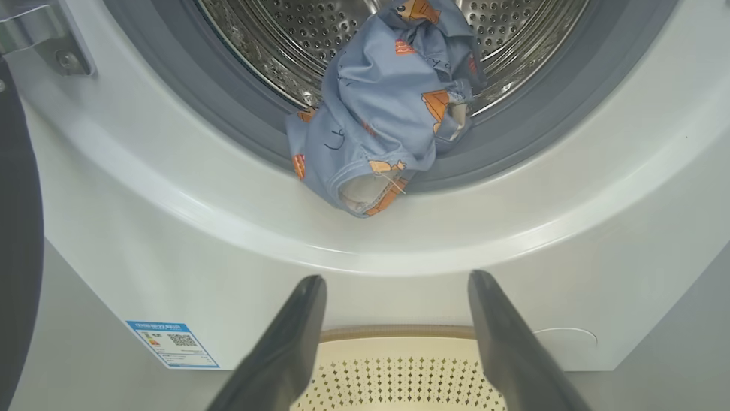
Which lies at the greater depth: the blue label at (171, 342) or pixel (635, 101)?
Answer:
I'd go with the blue label at (171, 342).
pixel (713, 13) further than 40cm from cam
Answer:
nope
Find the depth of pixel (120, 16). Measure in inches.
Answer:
It's 8.7in away.
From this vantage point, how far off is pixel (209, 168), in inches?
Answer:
Maybe 11.3in.
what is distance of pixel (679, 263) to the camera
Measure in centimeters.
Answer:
It's roughly 29.2cm from the lens.
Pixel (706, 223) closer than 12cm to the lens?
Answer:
nope
